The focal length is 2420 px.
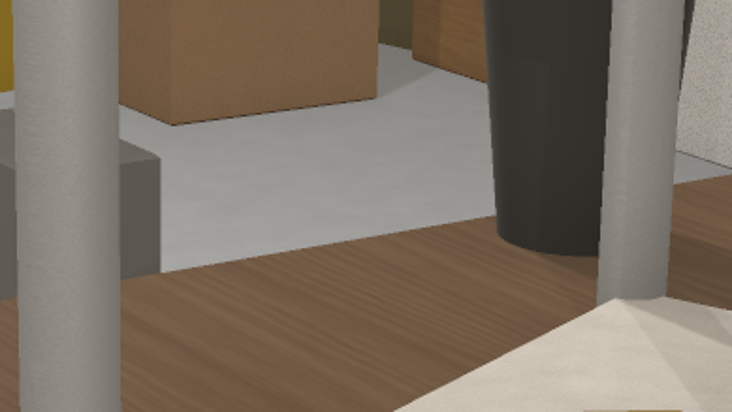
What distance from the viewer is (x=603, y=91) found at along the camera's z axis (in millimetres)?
764

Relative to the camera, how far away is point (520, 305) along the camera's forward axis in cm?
73.4

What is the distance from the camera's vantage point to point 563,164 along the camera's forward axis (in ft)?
2.541

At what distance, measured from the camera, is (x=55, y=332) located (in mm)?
481
